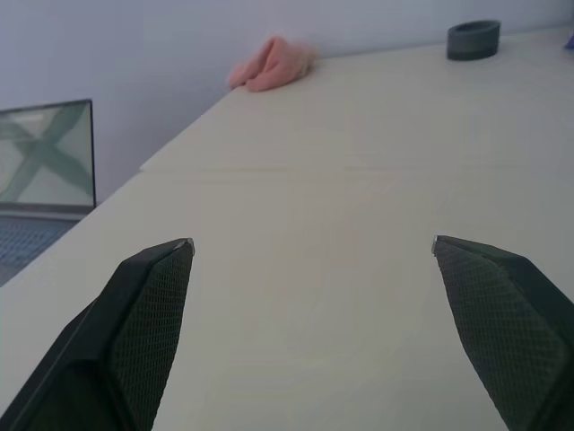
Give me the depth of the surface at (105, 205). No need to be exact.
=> 384 mm
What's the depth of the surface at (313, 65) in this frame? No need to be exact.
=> 628 mm
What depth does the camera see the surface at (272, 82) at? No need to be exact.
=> 573 mm
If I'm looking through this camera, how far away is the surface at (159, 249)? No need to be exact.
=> 87 mm
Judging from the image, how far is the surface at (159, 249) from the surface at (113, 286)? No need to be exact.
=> 19 mm
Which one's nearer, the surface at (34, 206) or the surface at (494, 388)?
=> the surface at (494, 388)
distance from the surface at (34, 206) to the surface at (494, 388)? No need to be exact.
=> 888 mm
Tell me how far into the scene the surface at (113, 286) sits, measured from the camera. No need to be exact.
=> 68 mm
